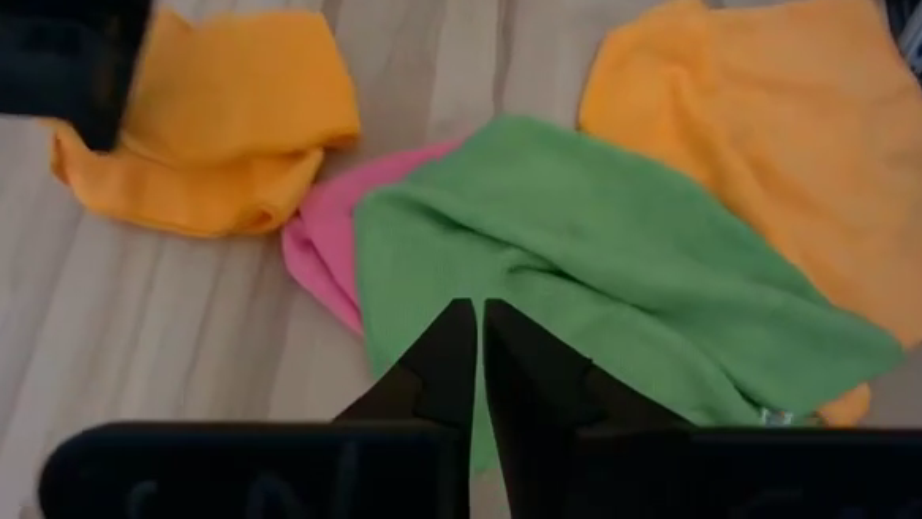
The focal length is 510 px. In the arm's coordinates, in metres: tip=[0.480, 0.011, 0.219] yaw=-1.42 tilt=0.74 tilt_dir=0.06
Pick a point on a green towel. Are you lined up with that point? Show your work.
Green towel: at (595, 258)
Where the gripper would land if lowered vertically: (430, 404)
Error right in the picture ≈ 0.096 m
Error up in the picture ≈ 0.080 m
Picture right, in the arm's axes = (cos(yaw), sin(yaw)) = (cos(-1.42), sin(-1.42)) = (0.150, -0.989)
Picture up, in the arm's axes = (-sin(yaw), cos(yaw)) = (0.989, 0.150)
Move = error right × picture right + error up × picture up = 0.096 × (0.150, -0.989) + 0.080 × (0.989, 0.150) = (0.094, -0.083) m
New position = tip + move = (0.480, 0.011) + (0.094, -0.083) = (0.574, -0.072) m
Length of the move = √(0.094² + (-0.083)²) = 0.125 m
Lined up (within 0.02 m)? 0.125 ≥ 0.02, so no
